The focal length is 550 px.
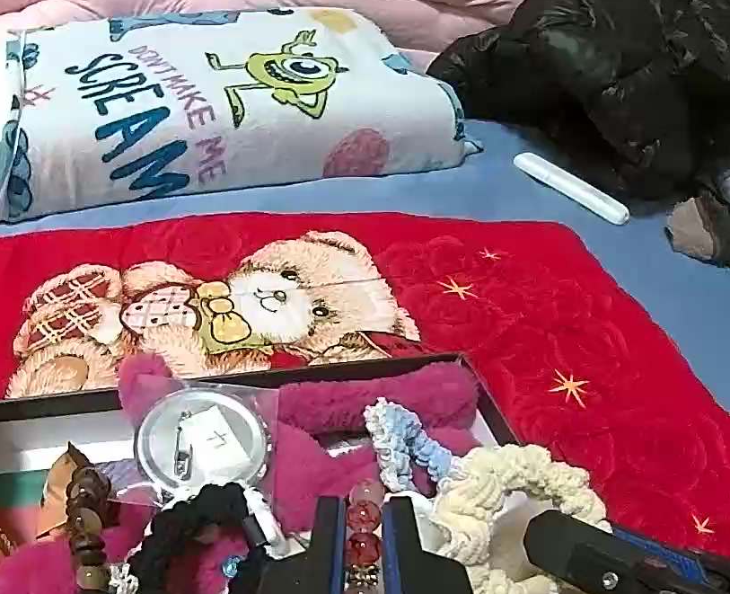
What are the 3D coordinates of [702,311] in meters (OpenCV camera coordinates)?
(0.367, 0.005, 0.519)

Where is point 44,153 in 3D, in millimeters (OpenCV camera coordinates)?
(-289, -140, 430)

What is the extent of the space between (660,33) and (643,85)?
0.409 ft

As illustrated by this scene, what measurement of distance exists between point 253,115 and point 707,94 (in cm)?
64.8

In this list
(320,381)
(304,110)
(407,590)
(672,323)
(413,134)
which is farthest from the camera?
(413,134)

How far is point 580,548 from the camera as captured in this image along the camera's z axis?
13.8cm

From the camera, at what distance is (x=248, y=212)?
1.556ft

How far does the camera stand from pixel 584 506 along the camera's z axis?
0.517 ft

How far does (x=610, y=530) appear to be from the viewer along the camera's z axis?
0.153 metres

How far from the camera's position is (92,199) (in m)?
0.476

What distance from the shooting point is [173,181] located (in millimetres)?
510

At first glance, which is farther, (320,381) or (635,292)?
(635,292)

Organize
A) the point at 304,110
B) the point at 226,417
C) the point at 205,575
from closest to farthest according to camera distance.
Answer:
1. the point at 205,575
2. the point at 226,417
3. the point at 304,110

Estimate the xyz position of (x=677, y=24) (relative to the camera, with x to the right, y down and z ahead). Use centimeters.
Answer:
(45.7, -42.0, 65.0)

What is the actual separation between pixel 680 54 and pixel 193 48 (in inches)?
25.56

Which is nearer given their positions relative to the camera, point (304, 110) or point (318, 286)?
point (318, 286)

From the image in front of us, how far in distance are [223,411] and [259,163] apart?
37.8cm

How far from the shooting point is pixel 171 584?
5.85 inches

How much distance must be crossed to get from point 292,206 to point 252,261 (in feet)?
0.363

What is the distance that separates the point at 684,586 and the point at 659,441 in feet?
0.844

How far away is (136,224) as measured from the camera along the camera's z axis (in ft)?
1.519

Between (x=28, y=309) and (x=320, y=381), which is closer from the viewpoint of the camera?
(x=320, y=381)

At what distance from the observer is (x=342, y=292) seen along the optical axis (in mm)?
413
